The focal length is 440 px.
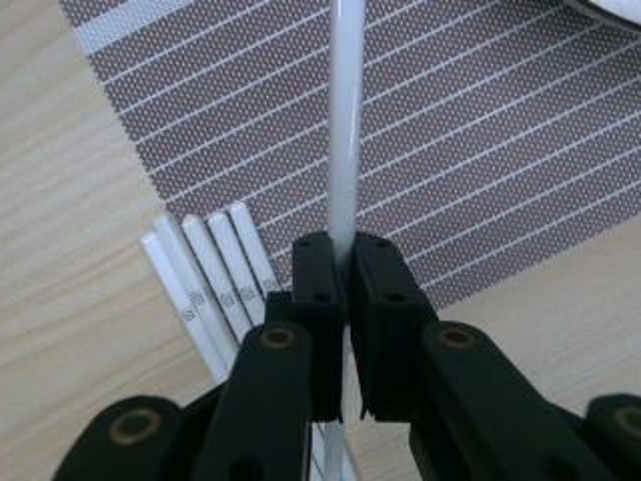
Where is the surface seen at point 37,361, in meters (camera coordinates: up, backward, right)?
(-0.050, -0.174, -0.117)

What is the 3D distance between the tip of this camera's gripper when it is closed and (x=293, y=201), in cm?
6.6

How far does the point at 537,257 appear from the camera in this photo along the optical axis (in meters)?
0.180

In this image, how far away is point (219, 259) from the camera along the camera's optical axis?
16.8 centimetres

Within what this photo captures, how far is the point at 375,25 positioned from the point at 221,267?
0.364ft

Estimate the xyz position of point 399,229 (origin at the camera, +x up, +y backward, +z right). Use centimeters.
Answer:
(0.4, -17.6, 3.2)

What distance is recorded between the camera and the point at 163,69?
16.6cm

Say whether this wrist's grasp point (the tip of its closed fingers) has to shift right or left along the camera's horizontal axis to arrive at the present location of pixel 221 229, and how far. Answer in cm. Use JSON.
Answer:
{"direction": "left", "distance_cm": 4.4}

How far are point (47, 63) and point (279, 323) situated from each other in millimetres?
157

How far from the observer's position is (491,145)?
6.88 inches

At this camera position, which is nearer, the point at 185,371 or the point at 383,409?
the point at 383,409

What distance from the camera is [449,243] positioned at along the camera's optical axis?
0.584ft

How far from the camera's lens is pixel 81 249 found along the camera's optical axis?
171 millimetres

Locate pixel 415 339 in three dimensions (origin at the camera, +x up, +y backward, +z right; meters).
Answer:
(-0.017, -0.077, 0.017)

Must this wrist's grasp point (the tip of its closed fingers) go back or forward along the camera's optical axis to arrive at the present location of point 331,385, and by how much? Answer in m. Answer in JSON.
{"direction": "back", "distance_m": 0.034}

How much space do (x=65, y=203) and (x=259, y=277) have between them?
83 mm

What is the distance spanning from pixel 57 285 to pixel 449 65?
17.9cm

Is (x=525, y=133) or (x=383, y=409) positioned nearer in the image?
(x=383, y=409)

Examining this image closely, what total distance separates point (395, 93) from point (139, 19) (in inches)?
4.04

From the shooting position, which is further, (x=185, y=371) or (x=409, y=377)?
(x=185, y=371)

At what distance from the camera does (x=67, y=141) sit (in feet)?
0.547

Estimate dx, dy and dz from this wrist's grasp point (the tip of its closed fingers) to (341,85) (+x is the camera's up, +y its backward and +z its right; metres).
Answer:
(0.037, 0.031, -0.002)

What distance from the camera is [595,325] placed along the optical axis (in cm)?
18.5

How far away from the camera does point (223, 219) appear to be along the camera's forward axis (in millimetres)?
165

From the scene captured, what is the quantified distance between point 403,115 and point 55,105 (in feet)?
0.447
